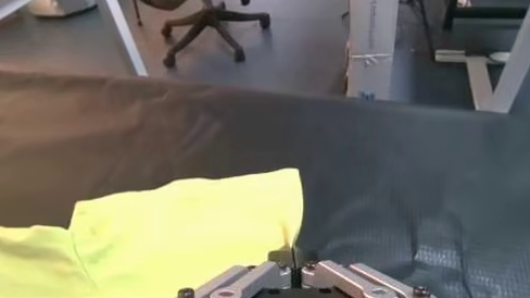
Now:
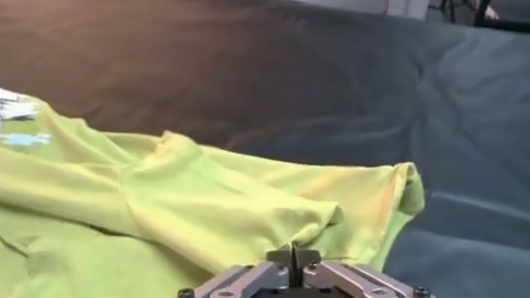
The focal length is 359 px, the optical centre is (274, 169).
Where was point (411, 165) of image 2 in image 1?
out of view
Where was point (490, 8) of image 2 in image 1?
out of view
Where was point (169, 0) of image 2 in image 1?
[23, 101]
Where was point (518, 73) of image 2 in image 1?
out of view
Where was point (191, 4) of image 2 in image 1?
[53, 107]
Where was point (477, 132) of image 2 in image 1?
out of view
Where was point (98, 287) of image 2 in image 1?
out of view
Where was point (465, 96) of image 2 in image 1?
out of view
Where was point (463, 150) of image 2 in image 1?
out of view
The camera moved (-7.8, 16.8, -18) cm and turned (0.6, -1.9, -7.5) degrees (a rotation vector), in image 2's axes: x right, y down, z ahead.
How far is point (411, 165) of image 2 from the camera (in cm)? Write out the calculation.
Match in image 1: out of view, so can't triangulate
Estimated depth ≈ 26.2 cm
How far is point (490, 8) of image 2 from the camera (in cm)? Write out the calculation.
Match in image 1: out of view, so can't triangulate
Estimated depth ≈ 222.2 cm
